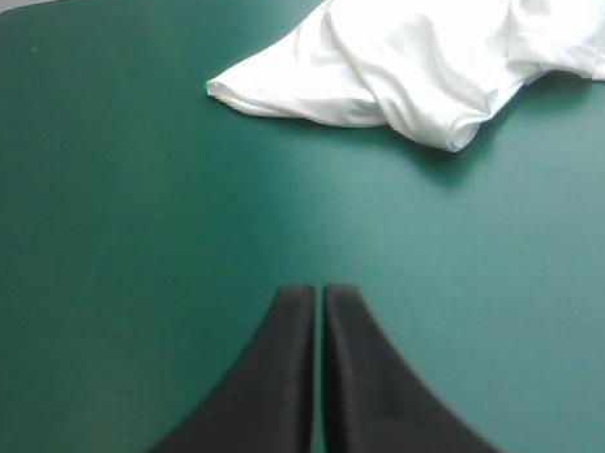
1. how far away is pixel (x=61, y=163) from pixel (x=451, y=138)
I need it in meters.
0.283
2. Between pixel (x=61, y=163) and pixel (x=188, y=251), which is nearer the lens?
pixel (x=188, y=251)
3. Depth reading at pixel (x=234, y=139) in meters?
0.464
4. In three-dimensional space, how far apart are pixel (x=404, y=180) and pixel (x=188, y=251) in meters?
0.140
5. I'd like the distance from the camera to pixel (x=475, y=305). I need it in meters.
0.329
